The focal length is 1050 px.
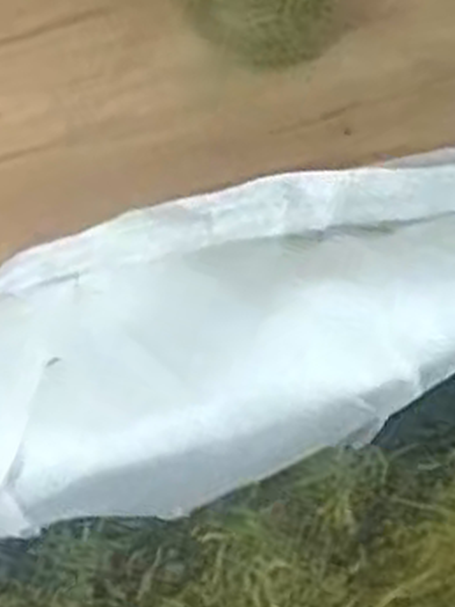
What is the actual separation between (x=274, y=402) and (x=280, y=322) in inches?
1.21

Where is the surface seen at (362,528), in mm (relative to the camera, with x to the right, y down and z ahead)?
(64, 108, 500)

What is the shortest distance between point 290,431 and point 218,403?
0.099 feet

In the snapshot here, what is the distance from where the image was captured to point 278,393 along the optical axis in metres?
0.391

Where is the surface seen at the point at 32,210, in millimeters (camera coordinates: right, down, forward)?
(-89, -42, 476)

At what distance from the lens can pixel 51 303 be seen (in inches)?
16.07

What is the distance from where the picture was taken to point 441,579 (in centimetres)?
44.9

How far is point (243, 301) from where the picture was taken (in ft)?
1.334

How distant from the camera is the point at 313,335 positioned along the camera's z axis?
1.302ft

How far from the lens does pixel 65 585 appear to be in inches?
19.01

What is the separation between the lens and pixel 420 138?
1.642ft

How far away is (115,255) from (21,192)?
0.258 feet

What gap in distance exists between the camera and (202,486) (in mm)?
391

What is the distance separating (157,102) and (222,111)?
0.031 metres

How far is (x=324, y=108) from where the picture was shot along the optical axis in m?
0.497

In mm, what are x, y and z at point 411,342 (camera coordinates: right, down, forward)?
(69, 15, 399)

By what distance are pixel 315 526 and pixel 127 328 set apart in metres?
0.161
